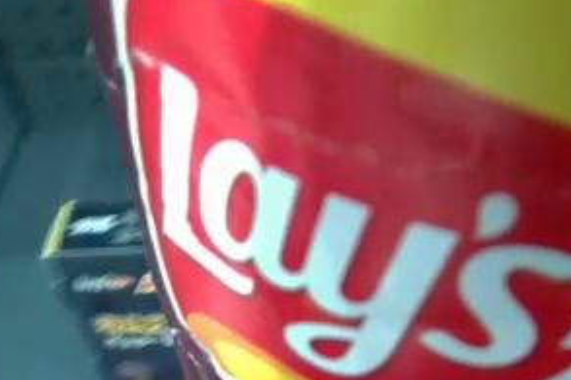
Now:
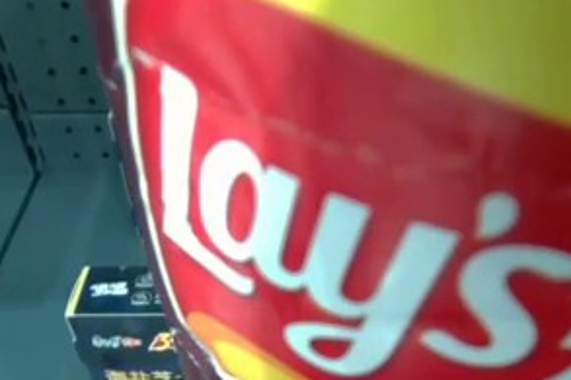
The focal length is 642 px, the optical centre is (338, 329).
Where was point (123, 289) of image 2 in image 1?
[107, 225]
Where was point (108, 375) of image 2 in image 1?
[94, 323]
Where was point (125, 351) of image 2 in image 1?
[110, 295]
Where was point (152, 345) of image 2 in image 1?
[139, 287]
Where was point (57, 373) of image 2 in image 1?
[48, 329]
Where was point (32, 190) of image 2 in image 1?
[17, 142]
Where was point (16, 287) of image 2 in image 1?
[3, 242]
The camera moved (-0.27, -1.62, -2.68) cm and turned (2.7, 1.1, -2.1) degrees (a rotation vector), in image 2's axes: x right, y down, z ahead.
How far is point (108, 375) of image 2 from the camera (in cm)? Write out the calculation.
Same point in image 1: (94, 323)
Lens distortion: small
With the camera's turn undone = (94, 323) rotated by (-2.7, -1.1, 2.1) degrees = (80, 344)
Parallax in y = 344 − 375 = -31 px
Pixels from centre = 344 − 329 = 15 px
Depth = (focal length × move down − pixels from centre × move ahead) ÷ parallax = (642 × (-1.62) − 15 × (-2.68)) ÷ (-31) = (-1040.04 − (-40.2)) ÷ (-31) = -999.84 ÷ (-31) = 32.3 cm
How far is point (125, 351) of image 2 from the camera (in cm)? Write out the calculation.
Same point in image 1: (110, 295)
Lens distortion: small
With the camera's turn undone = (110, 295) rotated by (-2.7, -1.1, 2.1) degrees = (97, 317)
Parallax in y = 317 − 351 = -34 px
Pixels from centre = 317 − 329 = -12 px
Depth = (focal length × move down − pixels from centre × move ahead) ÷ parallax = (642 × (-1.62) − (-12) × (-2.68)) ÷ (-34) = (-1040.04 − 32.16) ÷ (-34) = -1072.2 ÷ (-34) = 31.5 cm
